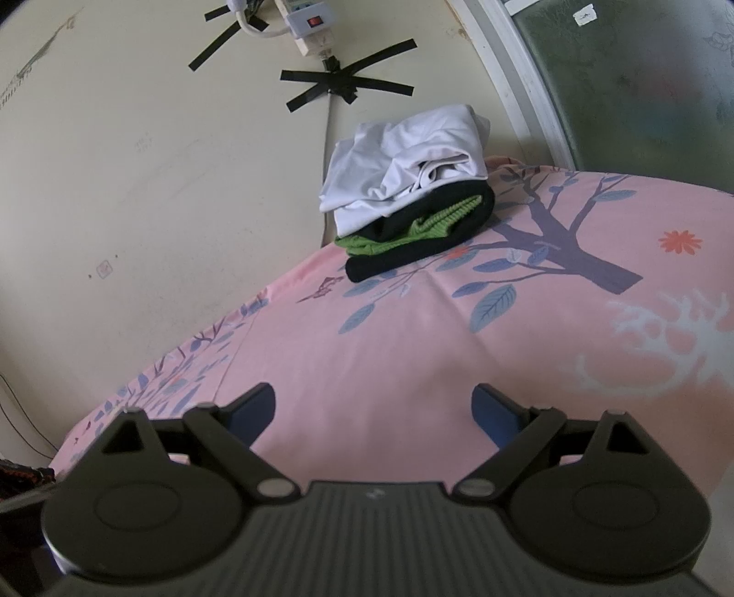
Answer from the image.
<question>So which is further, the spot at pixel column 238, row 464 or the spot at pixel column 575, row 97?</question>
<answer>the spot at pixel column 575, row 97</answer>
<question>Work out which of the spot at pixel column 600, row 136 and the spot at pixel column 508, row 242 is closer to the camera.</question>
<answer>the spot at pixel column 508, row 242</answer>
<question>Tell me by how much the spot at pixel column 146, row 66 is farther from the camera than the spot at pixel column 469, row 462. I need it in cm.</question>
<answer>about 23.4 cm</answer>
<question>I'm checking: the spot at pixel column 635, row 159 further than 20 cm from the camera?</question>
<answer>yes</answer>
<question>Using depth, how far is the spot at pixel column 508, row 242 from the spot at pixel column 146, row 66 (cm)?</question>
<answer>about 63.1 cm</answer>
